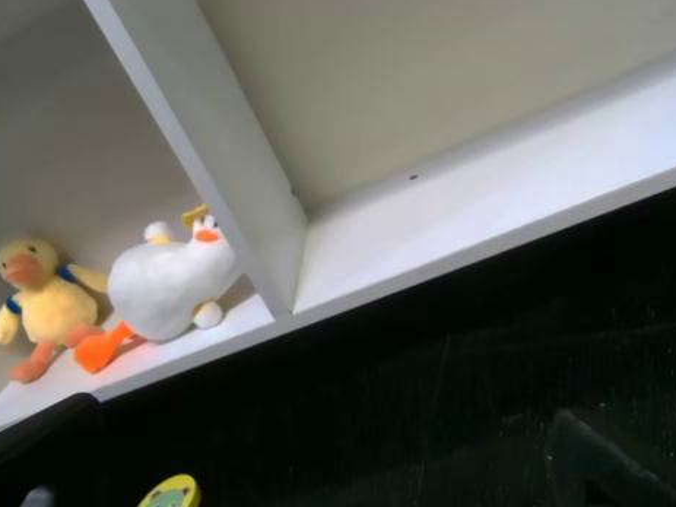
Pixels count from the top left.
**Question:** What's the straight distance from pixel [389, 69] over to pixel [383, 183]? Report lengths in m. Number only.
**Answer:** 0.11

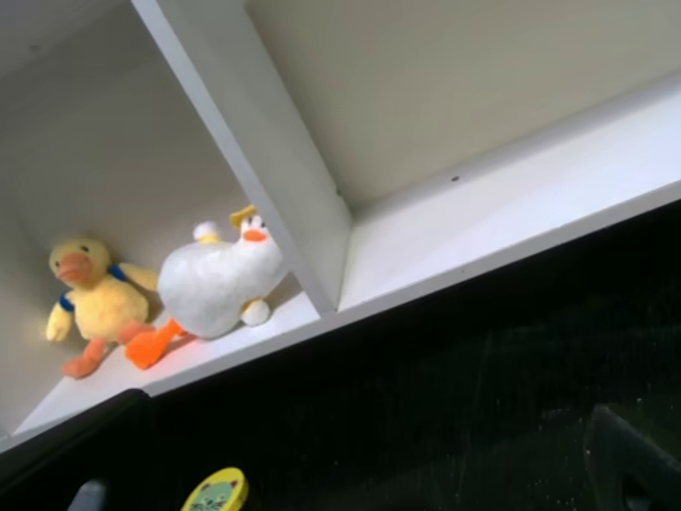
**Question:** What's the straight distance from pixel [535, 161] over to pixel [305, 416]? Report lengths in m. Number only.
**Answer:** 0.29

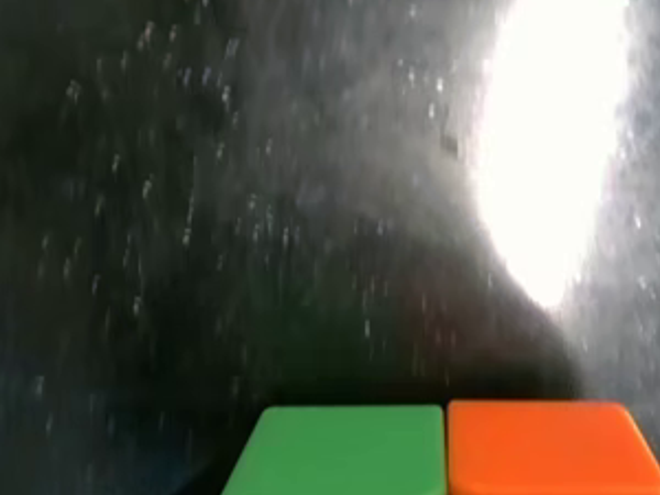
**Question:** What's the straight distance from pixel [166, 155] over to pixel [260, 5]? Report lengths in m. Number only.
**Answer:** 0.02

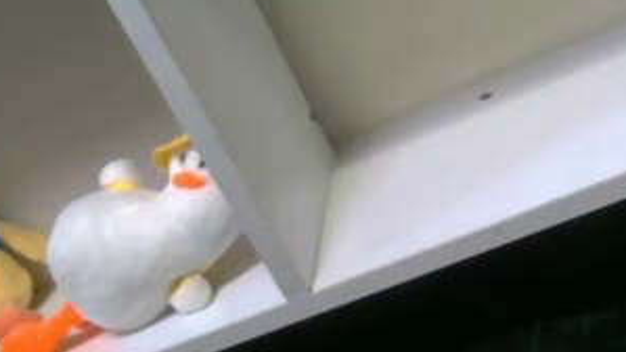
**Question:** What's the straight distance from pixel [367, 340] over to pixel [95, 78]? Report lengths in m. Number only.
**Answer:** 0.24

